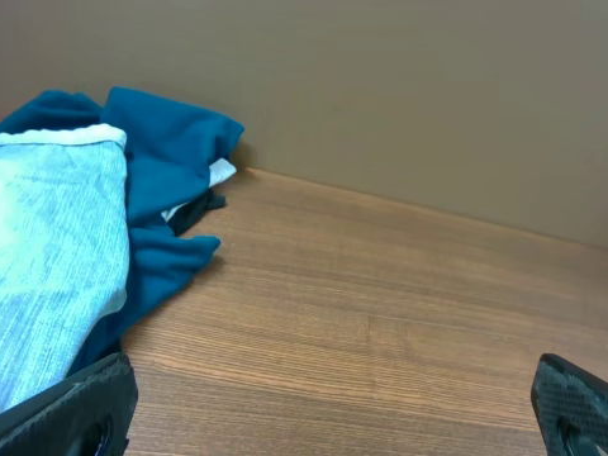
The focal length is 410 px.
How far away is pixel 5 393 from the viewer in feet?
0.73

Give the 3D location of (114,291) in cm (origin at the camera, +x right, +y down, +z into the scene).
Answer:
(-12.6, 4.3, 28.6)

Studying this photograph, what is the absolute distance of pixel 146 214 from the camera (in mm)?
395

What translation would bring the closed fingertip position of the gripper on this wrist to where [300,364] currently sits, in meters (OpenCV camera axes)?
(-0.009, 0.072, 0.225)

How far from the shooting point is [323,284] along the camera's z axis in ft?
1.35

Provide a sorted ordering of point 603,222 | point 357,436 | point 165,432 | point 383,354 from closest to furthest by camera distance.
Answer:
point 165,432 < point 357,436 < point 383,354 < point 603,222

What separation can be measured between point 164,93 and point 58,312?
0.38 m

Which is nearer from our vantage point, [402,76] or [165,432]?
[165,432]

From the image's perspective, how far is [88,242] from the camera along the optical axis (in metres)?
0.32

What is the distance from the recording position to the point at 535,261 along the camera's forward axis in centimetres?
55.9

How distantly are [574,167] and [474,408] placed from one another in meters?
0.45

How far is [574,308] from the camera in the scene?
47.2 cm

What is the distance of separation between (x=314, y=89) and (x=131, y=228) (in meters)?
0.31

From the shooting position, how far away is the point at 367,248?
0.49 meters

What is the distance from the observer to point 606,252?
0.65 metres

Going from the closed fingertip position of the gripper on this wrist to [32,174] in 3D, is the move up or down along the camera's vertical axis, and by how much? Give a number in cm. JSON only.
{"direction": "up", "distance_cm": 8.2}

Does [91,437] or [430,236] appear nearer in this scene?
[91,437]

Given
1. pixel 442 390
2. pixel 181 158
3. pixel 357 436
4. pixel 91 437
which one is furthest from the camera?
pixel 181 158

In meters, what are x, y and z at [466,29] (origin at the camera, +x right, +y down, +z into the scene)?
(0.202, -0.246, 0.494)

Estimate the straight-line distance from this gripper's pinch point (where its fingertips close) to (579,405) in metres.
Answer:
0.05

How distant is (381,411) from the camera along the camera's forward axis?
0.30m

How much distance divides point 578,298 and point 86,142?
2.027 feet

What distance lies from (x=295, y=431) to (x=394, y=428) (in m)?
0.07

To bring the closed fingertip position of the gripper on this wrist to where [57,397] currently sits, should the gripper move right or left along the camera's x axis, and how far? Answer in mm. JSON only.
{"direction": "left", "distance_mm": 50}

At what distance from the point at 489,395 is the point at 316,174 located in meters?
0.39

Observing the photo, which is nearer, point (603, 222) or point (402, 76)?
point (402, 76)

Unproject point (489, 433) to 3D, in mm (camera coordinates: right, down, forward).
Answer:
(139, 155, 296)
